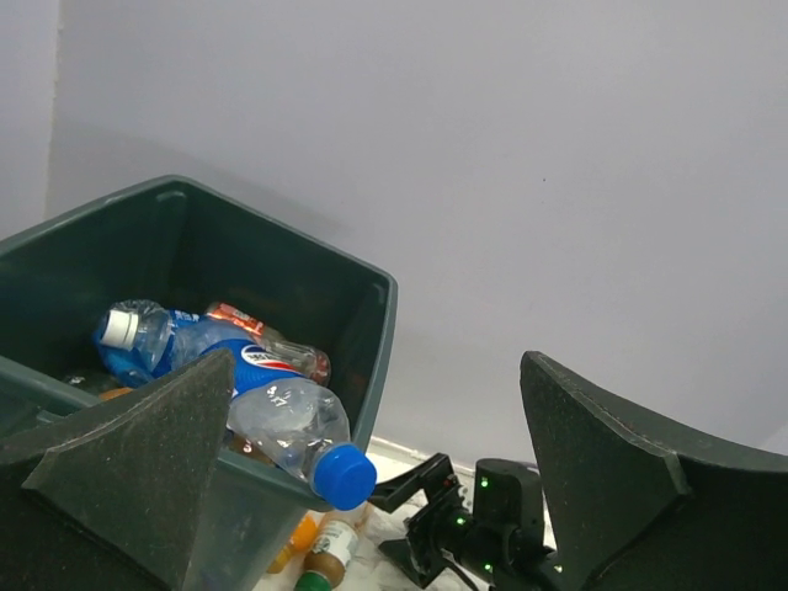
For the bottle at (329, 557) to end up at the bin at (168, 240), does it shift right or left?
Left.

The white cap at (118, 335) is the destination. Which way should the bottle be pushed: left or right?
Left.

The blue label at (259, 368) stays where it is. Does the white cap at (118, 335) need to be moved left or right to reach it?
Right.

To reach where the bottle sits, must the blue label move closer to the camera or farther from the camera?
Farther.

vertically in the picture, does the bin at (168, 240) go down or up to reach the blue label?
Down.

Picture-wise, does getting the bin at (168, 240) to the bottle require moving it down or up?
Down.

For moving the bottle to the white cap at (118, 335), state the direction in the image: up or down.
Up.

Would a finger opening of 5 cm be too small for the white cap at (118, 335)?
No.

